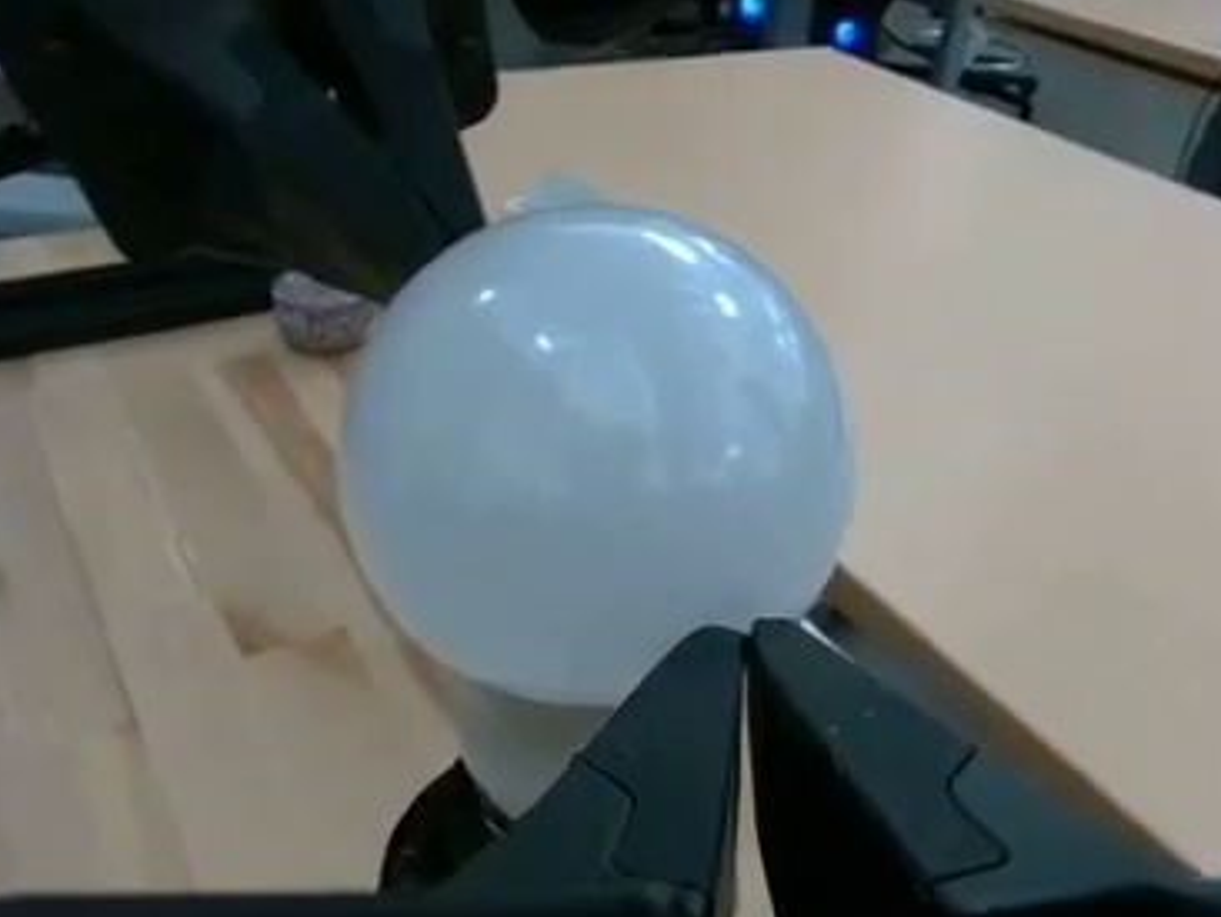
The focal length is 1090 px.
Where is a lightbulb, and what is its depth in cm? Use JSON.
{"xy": [595, 445], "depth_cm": 10.5}
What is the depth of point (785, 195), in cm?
96.1
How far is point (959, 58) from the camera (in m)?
2.531
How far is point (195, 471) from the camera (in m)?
0.575
